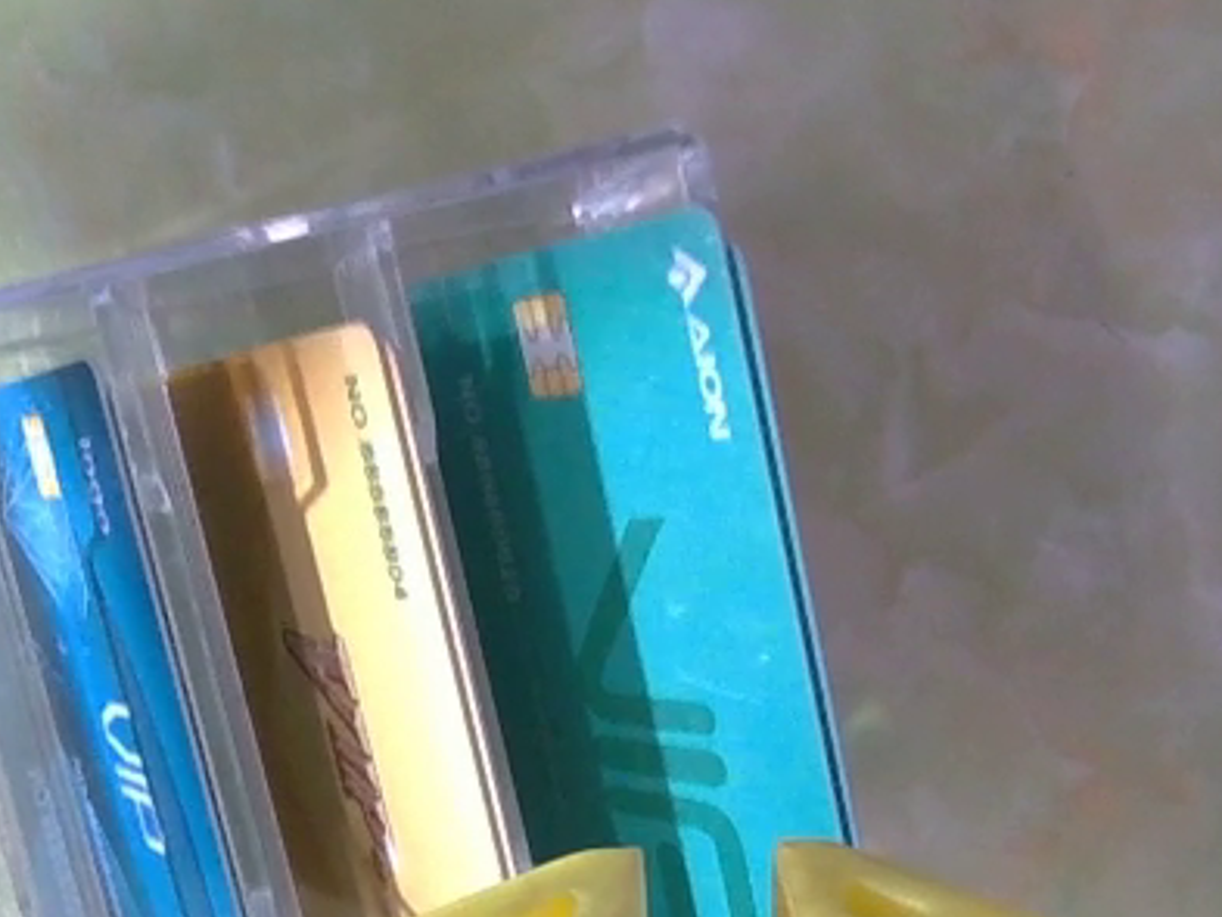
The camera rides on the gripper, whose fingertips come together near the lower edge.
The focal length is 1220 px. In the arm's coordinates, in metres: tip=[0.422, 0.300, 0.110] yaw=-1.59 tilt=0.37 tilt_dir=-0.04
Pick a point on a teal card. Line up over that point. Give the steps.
Teal card: at (632, 613)
Where the gripper would land: (704, 755)
Error right in the image ≈ -0.007 m
Error up in the image ≈ 0.014 m
Image right, in the arm's axes = (cos(yaw), sin(yaw)) = (cos(-1.59), sin(-1.59)) = (-0.019, -1.000)
Image up, in the arm's axes = (-sin(yaw), cos(yaw)) = (1.000, -0.019)
Move = error right × image right + error up × image up = -0.007 × (-0.019, -1.000) + 0.014 × (1.000, -0.019) = (0.014, 0.007) m
Target = tip + move = (0.422, 0.300) + (0.014, 0.007) = (0.436, 0.307) m
Length of the move = √(0.014² + 0.007²) = 0.016 m
Lined up before moving (within 0.02 m)? 0.016 < 0.02, so yes
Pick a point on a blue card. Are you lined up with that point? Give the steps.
Blue card: at (104, 645)
Where the gripper would land: (704, 755)
Error right in the image ≈ -0.076 m
Error up in the image ≈ 0.007 m
Image right, in the arm's axes = (cos(yaw), sin(yaw)) = (cos(-1.59), sin(-1.59)) = (-0.019, -1.000)
Image up, in the arm's axes = (-sin(yaw), cos(yaw)) = (1.000, -0.019)
Move = error right × image right + error up × image up = -0.076 × (-0.019, -1.000) + 0.007 × (1.000, -0.019) = (0.008, 0.076) m
Target = tip + move = (0.422, 0.300) + (0.008, 0.076) = (0.430, 0.376) m
Length of the move = √(0.008² + 0.076²) = 0.076 m
Lined up (within 0.02 m)? 0.076 ≥ 0.02, so no
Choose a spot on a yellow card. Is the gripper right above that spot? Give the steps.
Yellow card: at (368, 613)
Where the gripper would land: (704, 755)
Error right in the image ≈ -0.037 m
Error up in the image ≈ 0.013 m
Image right, in the arm's axes = (cos(yaw), sin(yaw)) = (cos(-1.59), sin(-1.59)) = (-0.019, -1.000)
Image up, in the arm's axes = (-sin(yaw), cos(yaw)) = (1.000, -0.019)
Move = error right × image right + error up × image up = -0.037 × (-0.019, -1.000) + 0.013 × (1.000, -0.019) = (0.014, 0.037) m
Target = tip + move = (0.422, 0.300) + (0.014, 0.037) = (0.436, 0.337) m
Length of the move = √(0.014² + 0.037²) = 0.040 m
Lined up (within 0.02 m)? 0.040 ≥ 0.02, so no
